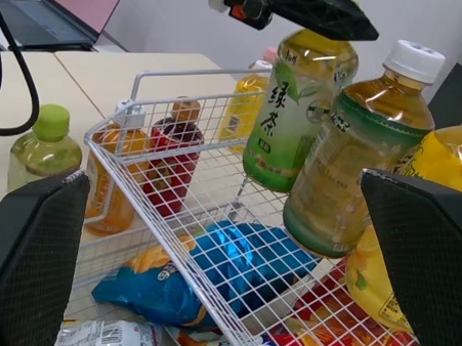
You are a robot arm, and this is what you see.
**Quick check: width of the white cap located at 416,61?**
1.9 cm

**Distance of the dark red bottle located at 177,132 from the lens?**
Roughly 42.1 cm.

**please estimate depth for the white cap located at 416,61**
I'd estimate 22.6 cm.

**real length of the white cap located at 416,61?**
2.8 cm.

